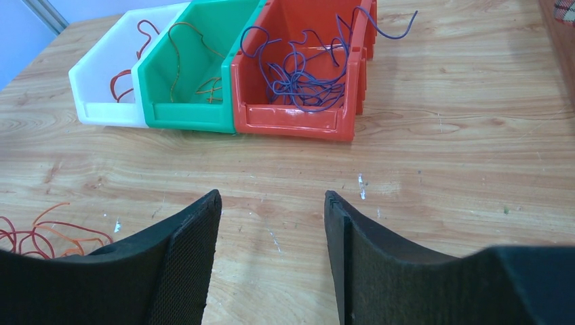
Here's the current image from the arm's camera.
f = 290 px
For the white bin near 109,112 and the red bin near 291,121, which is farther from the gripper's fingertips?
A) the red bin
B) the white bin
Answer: B
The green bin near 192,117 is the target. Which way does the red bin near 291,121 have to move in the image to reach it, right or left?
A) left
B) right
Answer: A
